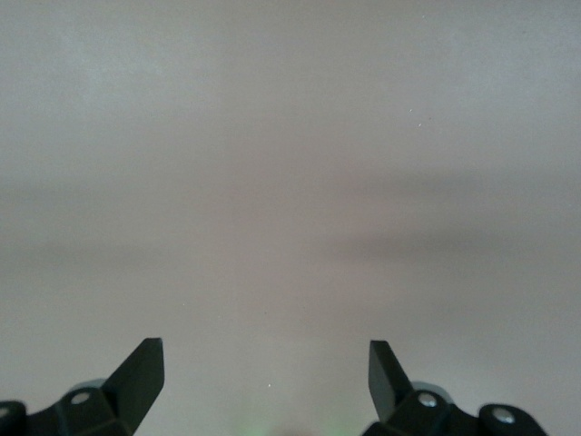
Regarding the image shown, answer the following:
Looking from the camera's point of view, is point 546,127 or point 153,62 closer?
point 153,62

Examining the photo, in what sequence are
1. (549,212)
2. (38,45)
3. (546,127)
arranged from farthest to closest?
(549,212) > (546,127) > (38,45)

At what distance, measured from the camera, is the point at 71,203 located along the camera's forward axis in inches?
19.80

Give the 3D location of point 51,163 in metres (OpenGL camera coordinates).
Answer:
(-0.337, 0.079, -0.485)

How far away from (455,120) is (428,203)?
4.69 inches

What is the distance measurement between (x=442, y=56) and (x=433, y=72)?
21 mm

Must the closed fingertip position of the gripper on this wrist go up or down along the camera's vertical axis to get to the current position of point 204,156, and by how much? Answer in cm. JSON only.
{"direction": "up", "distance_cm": 14.7}

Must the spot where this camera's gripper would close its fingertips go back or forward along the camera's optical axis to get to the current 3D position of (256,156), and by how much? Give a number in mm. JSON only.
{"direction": "forward", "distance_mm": 324}

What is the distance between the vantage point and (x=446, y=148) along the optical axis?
488 millimetres

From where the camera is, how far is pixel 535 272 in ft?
1.789

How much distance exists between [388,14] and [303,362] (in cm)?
53.1

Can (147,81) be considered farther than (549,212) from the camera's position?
No

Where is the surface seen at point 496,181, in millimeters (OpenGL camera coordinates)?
(293, 55, -502)

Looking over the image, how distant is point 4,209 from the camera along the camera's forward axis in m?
0.503

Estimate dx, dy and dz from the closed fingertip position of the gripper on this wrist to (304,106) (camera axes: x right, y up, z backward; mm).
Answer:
(27, 210, -305)

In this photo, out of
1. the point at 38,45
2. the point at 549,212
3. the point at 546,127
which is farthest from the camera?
the point at 549,212

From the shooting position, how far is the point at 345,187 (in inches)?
19.77

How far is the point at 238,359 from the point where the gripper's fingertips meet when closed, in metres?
0.464

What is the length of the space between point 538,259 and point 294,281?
0.380m

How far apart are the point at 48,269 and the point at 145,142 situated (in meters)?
0.256

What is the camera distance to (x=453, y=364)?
0.594 meters

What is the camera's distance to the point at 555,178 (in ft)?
1.646

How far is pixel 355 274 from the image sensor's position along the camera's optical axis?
0.543 meters

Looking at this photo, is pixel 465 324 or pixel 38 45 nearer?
pixel 38 45

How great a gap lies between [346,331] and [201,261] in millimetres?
259

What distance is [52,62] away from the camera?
448 millimetres

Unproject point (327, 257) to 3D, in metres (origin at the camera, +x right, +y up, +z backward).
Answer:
(0.052, -0.058, -0.534)
